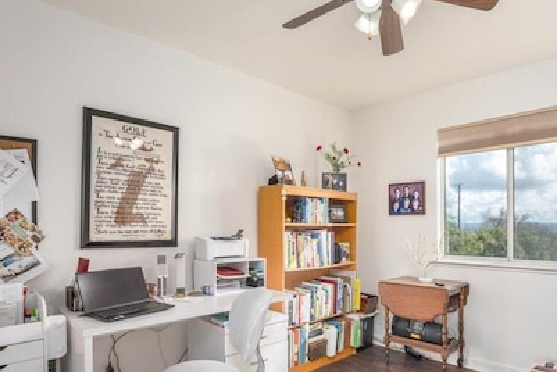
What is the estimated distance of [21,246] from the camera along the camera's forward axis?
2216mm

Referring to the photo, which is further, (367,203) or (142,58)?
(367,203)

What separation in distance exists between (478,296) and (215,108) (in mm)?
2620

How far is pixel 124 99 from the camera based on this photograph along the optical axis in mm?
2675

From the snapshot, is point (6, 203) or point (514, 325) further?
point (514, 325)

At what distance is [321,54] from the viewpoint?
113 inches

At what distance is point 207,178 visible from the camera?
3.00 m

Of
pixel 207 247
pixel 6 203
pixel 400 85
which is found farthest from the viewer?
pixel 400 85

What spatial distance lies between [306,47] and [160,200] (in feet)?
4.77

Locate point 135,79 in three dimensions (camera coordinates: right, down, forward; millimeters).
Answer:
(-906, -671, 2733)

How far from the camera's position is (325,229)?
12.0 ft

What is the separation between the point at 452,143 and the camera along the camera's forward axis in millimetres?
3272

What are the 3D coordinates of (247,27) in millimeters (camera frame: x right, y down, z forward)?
(-167, -972, 2551)

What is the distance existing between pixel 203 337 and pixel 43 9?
82.8 inches

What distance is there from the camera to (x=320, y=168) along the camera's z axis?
3.84 m

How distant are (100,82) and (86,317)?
1.41m

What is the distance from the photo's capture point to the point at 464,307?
3013 millimetres

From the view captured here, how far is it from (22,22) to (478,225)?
11.2 ft

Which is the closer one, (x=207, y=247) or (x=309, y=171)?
(x=207, y=247)

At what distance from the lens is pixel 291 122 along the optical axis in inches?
142

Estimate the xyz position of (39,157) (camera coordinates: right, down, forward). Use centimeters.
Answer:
(-130, -14, 234)

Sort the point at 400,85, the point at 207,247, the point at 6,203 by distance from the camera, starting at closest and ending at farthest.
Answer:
1. the point at 6,203
2. the point at 207,247
3. the point at 400,85

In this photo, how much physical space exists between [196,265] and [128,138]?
0.96 meters
